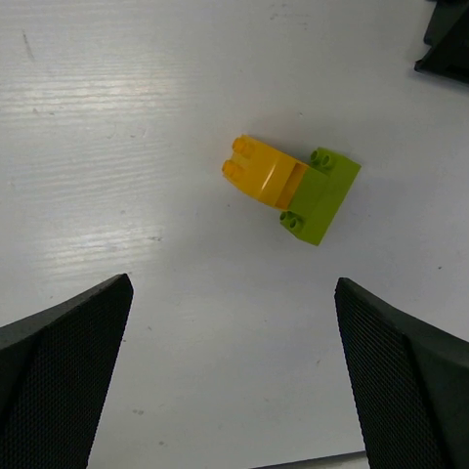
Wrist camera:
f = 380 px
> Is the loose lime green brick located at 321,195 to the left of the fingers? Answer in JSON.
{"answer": false}
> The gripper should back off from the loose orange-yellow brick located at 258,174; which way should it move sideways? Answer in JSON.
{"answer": "left"}
